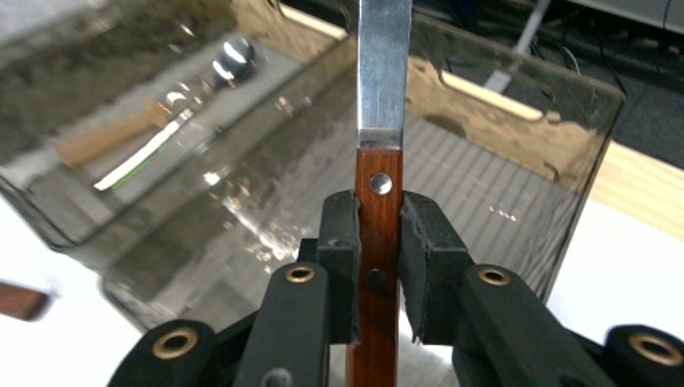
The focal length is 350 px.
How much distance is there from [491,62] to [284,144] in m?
0.15

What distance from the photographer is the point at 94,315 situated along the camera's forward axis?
20.9 centimetres

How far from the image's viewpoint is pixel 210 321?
0.21 metres

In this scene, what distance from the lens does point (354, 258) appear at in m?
0.07

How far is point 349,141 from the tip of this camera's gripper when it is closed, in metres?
0.18

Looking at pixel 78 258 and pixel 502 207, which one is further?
pixel 502 207

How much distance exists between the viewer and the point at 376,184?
0.289 feet

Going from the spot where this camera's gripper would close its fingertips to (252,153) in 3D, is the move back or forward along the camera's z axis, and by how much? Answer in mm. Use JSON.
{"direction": "forward", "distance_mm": 98}

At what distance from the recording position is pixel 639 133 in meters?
1.19

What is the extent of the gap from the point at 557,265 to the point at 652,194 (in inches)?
6.71

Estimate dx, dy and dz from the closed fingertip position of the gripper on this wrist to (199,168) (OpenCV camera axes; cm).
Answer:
(-8.4, -2.0, 7.3)

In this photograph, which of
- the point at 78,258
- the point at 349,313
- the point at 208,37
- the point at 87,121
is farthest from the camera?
the point at 208,37

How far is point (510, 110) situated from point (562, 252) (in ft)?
0.47

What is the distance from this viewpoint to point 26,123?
267 millimetres

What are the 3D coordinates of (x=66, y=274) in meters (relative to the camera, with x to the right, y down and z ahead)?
(-0.176, 0.052, 0.223)

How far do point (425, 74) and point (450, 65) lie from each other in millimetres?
24

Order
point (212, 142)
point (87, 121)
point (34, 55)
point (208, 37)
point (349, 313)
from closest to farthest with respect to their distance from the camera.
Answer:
point (349, 313) < point (212, 142) < point (34, 55) < point (87, 121) < point (208, 37)

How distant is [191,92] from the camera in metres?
0.31

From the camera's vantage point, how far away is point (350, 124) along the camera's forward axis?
281mm

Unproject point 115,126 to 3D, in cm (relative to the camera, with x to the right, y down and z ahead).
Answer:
(-17.9, -5.3, 27.6)

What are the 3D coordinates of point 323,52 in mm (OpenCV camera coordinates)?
(-12, -94, 234)

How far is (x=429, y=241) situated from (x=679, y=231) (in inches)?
10.38

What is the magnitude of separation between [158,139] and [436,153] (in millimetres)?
225

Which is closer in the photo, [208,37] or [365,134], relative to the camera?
[365,134]

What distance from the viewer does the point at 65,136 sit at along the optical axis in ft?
0.95

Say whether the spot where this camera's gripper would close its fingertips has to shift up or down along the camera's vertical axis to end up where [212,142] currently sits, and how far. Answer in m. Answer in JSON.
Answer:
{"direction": "up", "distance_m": 0.034}

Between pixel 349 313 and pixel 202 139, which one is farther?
pixel 202 139
